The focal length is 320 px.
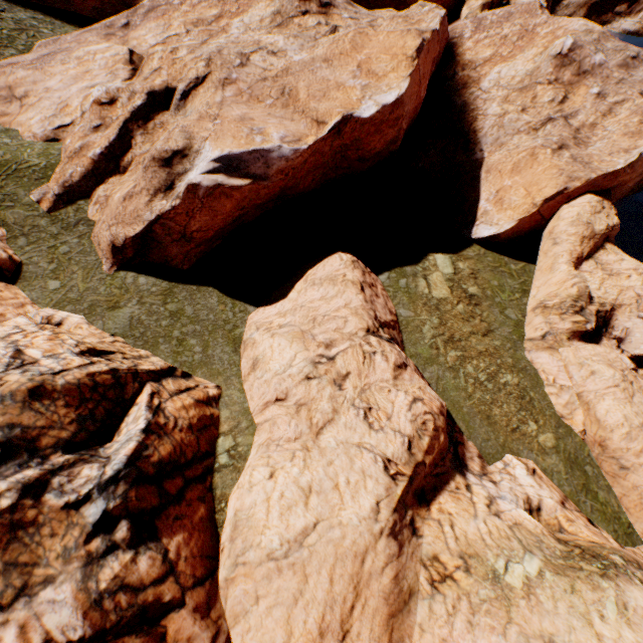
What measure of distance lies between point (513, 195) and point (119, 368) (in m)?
29.7

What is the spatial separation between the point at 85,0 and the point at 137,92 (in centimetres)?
3318

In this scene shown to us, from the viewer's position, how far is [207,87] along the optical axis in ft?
79.0

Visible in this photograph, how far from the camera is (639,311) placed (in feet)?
68.4

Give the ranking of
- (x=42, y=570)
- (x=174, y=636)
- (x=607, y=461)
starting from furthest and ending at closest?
(x=607, y=461) → (x=174, y=636) → (x=42, y=570)

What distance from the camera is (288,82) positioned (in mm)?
25109

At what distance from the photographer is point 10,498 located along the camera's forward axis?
9.36m

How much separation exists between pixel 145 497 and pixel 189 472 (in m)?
2.10

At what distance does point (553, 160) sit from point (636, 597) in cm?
2740

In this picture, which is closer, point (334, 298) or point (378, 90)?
point (334, 298)

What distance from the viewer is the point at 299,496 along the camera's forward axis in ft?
42.5

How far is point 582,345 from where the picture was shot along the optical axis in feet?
66.6

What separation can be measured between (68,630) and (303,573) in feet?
22.4

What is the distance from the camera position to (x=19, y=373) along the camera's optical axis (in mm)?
11562

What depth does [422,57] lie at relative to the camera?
79.1 ft

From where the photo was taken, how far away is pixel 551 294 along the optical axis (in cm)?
2164

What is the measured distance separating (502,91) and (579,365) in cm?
2890

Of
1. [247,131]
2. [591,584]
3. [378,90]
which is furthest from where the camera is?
[378,90]

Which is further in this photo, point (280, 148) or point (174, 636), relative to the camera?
point (280, 148)

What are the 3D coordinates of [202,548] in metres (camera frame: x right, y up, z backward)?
(-4.34, -8.26, -11.73)

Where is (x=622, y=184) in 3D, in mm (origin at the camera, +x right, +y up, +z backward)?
(23559, 10737, -25172)

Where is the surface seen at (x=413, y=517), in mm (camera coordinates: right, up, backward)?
(3764, -8042, -13164)

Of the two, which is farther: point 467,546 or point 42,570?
point 467,546
